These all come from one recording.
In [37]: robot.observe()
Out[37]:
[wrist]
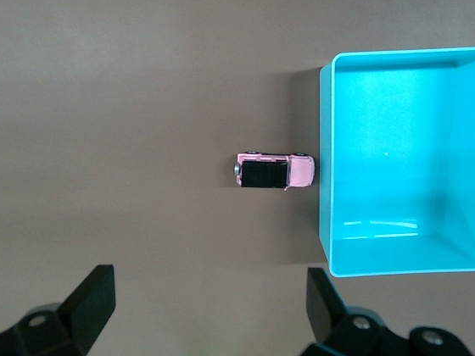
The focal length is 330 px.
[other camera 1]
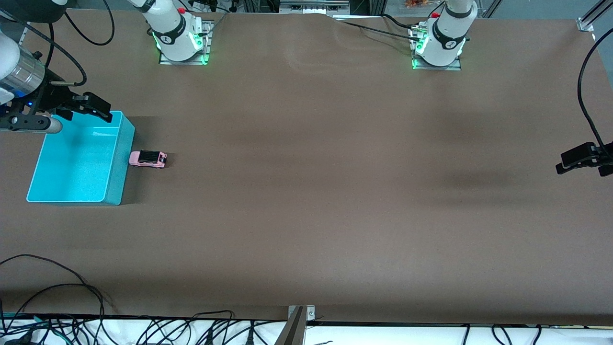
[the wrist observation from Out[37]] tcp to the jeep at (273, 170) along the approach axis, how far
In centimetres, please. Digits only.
32.0

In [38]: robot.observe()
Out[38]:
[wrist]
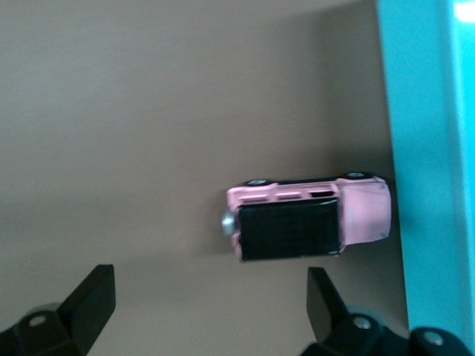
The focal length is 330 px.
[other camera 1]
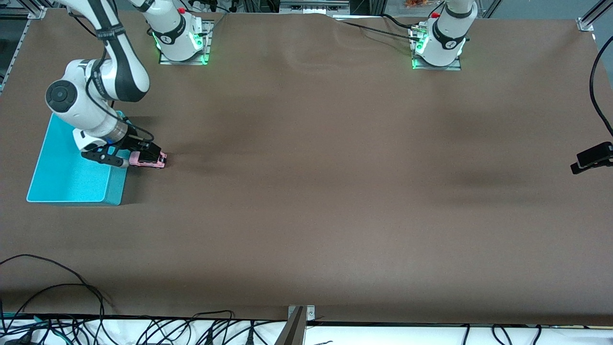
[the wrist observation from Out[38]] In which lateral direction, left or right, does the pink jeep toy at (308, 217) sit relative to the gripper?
right

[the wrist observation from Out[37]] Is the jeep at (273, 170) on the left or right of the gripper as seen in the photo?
right

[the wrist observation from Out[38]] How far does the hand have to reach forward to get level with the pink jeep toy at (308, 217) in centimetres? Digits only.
2.8

